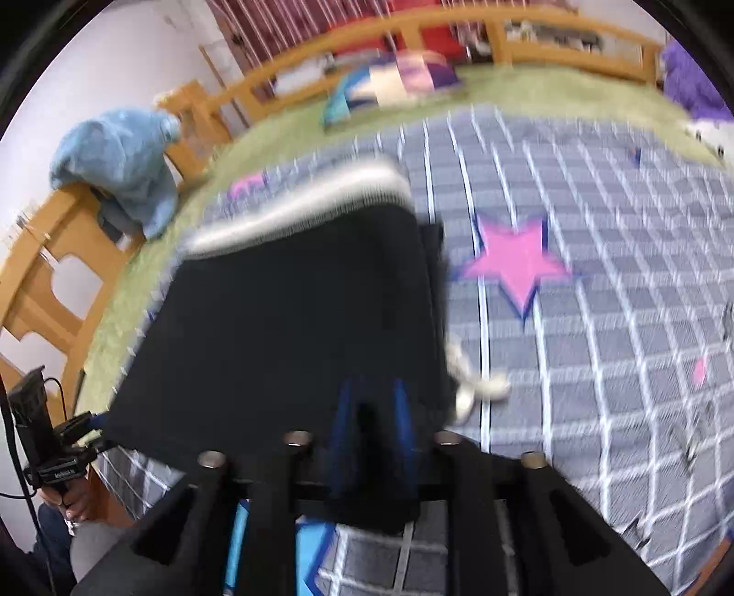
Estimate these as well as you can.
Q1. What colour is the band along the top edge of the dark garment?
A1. White

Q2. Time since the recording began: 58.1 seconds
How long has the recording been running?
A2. It has been running for 58.1 seconds.

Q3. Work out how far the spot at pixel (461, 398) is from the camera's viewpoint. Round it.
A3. 17 centimeters

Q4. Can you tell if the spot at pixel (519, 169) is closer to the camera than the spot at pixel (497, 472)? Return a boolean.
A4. false

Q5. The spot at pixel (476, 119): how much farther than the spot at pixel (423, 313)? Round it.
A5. 20 centimeters

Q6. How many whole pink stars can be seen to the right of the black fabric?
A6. One

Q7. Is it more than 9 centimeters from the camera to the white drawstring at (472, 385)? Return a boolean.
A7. true

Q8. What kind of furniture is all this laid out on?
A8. A bed

